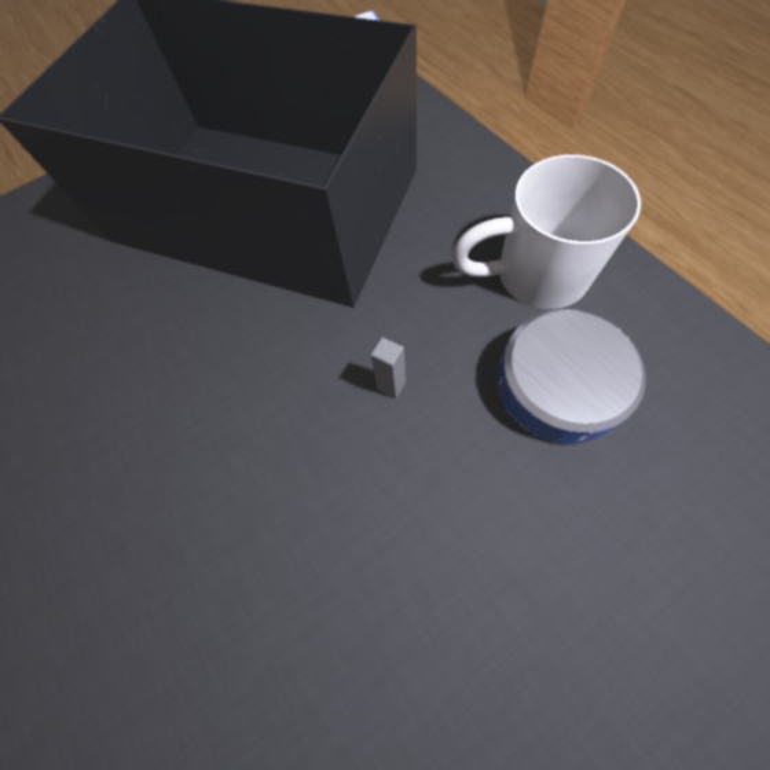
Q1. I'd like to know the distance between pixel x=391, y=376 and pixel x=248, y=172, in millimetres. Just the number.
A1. 141

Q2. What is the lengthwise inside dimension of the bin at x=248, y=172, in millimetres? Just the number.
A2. 230

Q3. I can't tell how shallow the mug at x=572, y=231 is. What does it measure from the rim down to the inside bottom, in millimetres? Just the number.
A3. 69

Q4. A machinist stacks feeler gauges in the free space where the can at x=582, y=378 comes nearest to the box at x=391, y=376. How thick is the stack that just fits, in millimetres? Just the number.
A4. 63

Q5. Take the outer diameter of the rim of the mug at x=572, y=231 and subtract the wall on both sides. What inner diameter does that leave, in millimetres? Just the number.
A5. 72

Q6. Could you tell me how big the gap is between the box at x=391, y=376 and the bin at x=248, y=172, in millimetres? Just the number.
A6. 63

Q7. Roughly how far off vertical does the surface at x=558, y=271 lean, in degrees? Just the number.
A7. 2

